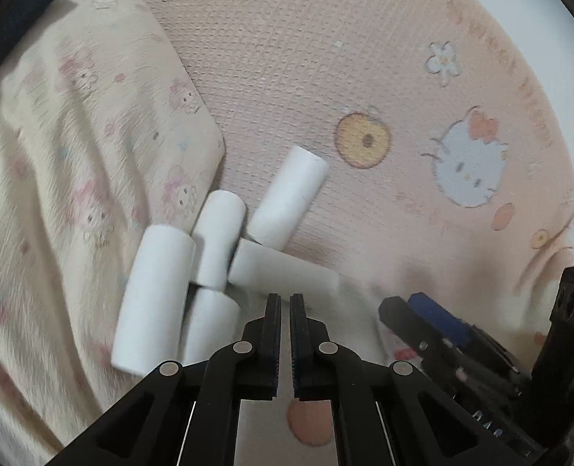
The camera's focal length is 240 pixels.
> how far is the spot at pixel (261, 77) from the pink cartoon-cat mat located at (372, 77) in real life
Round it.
~11 centimeters
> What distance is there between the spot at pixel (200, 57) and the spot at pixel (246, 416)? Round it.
They're about 34 centimeters apart.
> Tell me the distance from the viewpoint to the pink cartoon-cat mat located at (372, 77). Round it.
20 centimeters.
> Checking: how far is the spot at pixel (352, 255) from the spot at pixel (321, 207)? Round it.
approx 7 centimeters
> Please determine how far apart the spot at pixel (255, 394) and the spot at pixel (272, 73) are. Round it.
About 25 centimeters apart.
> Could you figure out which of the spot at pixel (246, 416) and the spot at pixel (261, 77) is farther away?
My answer is the spot at pixel (261, 77).
